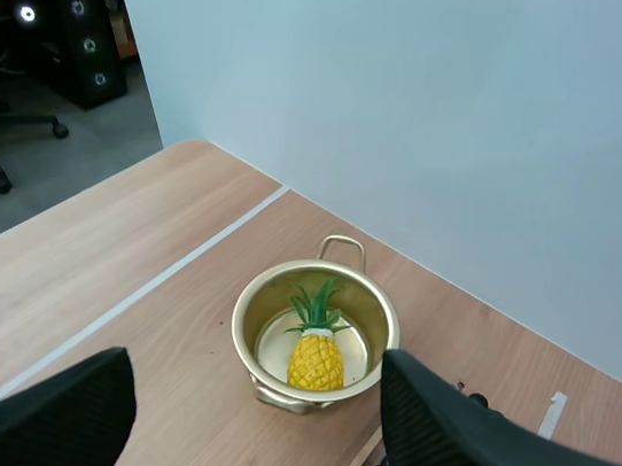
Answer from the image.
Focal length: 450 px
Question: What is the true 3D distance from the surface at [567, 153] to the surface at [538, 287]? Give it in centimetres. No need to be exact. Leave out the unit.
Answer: 17

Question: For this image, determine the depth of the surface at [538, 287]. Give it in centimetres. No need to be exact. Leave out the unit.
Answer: 49

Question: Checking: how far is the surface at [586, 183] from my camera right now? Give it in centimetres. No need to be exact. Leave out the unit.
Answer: 40

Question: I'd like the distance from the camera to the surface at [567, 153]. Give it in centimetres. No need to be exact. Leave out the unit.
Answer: 40

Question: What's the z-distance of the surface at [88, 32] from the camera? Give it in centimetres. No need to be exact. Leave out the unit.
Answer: 191

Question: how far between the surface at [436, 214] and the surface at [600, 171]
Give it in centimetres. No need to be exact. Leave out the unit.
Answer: 18

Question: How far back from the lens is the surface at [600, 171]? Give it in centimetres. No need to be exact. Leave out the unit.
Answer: 39

